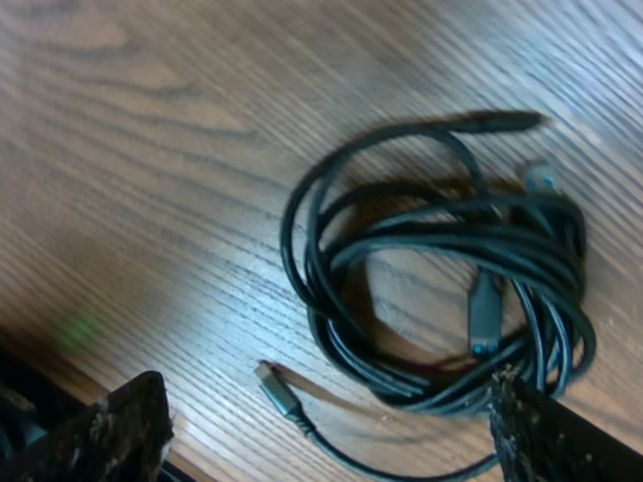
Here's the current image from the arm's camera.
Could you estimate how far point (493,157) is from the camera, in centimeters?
17.2cm
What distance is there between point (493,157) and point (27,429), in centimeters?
28.1cm
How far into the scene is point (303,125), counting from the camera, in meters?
0.184m
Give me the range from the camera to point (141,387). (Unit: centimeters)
8.6cm
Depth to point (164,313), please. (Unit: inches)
9.2in
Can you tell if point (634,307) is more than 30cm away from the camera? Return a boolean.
false
